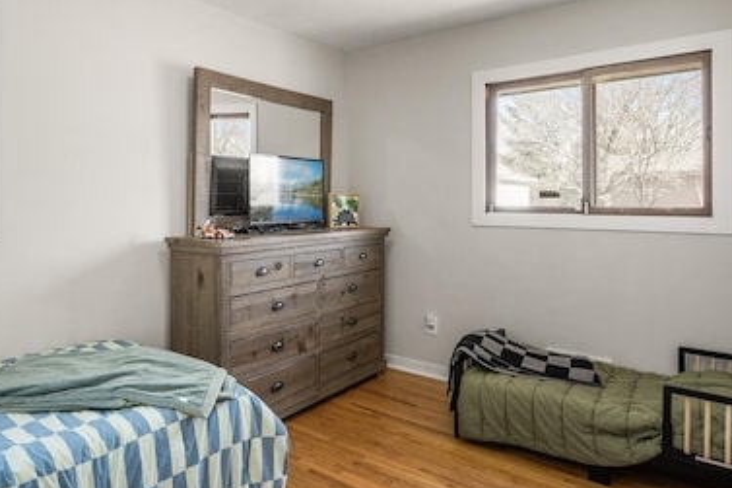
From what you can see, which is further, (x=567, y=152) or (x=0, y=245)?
(x=567, y=152)

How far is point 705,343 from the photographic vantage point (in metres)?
3.09

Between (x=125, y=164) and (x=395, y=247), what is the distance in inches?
82.5

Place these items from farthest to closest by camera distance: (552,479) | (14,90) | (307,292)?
(307,292)
(552,479)
(14,90)

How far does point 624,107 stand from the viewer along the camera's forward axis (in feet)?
10.7

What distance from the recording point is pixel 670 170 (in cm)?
315

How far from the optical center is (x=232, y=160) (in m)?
3.19

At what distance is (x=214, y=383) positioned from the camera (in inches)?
80.9

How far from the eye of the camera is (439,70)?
3.81 metres

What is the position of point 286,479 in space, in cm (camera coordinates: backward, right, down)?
(-227, -35, 97)

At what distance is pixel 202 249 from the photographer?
2.74 meters

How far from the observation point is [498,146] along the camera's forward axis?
12.1 feet

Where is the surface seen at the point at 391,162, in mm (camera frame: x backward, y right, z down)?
(-4069, 165, -626)

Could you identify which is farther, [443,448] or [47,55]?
[443,448]

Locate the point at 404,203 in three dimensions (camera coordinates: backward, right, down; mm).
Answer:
(-4028, 260, -315)

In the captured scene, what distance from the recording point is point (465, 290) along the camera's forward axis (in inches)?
150

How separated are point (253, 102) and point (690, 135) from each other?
2478mm

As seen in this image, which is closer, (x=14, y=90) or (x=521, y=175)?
(x=14, y=90)

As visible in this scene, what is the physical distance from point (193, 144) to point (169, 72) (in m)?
0.43

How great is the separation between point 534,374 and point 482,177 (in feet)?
4.29

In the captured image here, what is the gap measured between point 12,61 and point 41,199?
64 centimetres

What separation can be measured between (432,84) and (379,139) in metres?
0.56

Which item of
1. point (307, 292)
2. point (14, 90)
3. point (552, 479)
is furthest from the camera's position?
point (307, 292)
